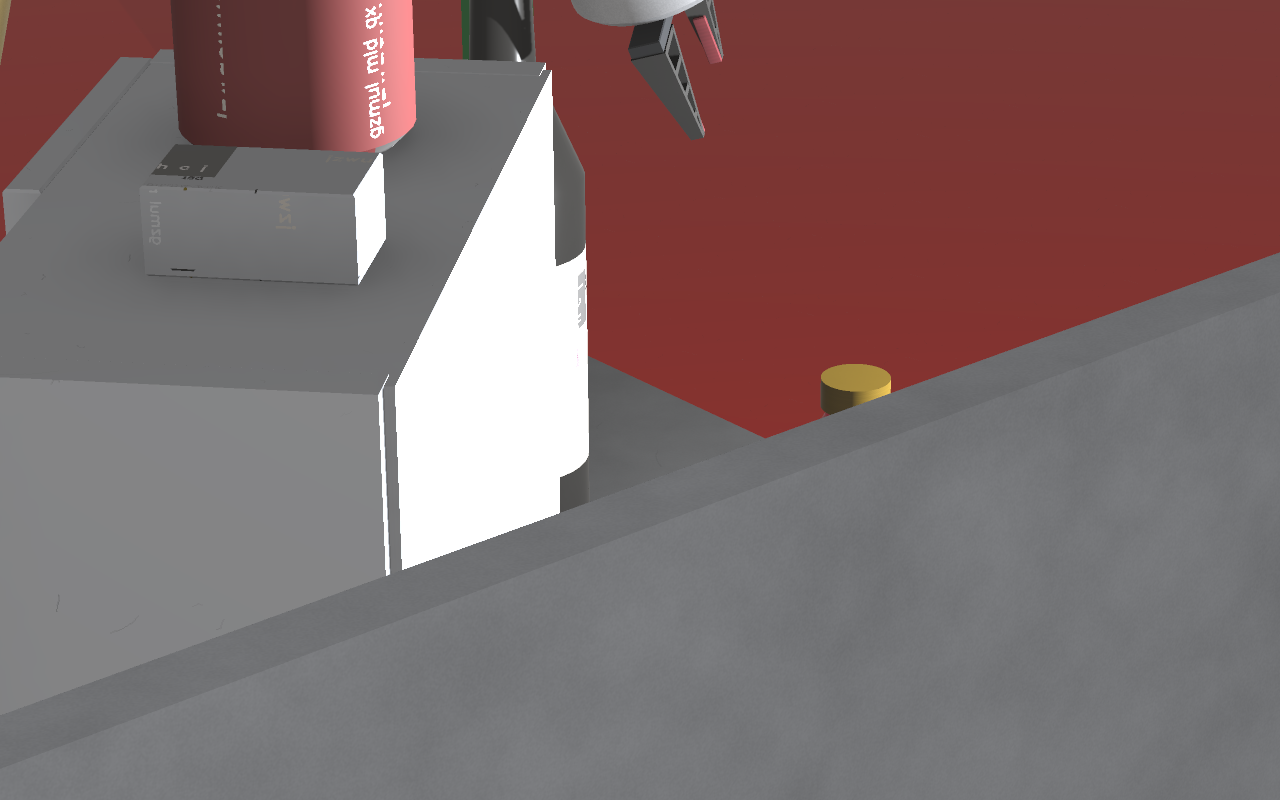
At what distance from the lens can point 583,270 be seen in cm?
163.6

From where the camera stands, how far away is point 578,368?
5.407 feet

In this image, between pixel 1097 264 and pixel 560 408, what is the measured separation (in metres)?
2.229

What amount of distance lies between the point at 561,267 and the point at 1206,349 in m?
0.716

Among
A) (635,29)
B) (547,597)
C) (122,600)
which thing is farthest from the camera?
(635,29)

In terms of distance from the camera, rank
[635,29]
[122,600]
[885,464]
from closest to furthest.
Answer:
[885,464]
[122,600]
[635,29]

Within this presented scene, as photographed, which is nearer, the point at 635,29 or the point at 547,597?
the point at 547,597

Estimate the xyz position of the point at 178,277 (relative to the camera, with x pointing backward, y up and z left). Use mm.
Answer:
(-1126, 40, 152)

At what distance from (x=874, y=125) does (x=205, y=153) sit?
3.135 metres

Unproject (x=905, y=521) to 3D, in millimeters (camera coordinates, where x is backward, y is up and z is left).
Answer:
(-869, -31, -68)

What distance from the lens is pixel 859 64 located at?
4459 millimetres

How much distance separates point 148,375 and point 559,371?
598 mm

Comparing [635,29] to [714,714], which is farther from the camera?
[635,29]

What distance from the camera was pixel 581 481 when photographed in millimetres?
1674

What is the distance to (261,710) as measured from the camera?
0.747 meters

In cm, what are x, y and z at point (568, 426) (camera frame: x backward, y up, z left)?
(-165.2, -1.3, 3.5)

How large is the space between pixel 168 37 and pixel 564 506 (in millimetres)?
3030

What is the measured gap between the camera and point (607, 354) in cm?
357.3

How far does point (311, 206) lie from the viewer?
43.62 inches

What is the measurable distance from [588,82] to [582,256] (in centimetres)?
278.9

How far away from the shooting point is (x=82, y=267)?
113.5 centimetres

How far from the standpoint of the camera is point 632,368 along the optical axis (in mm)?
3539
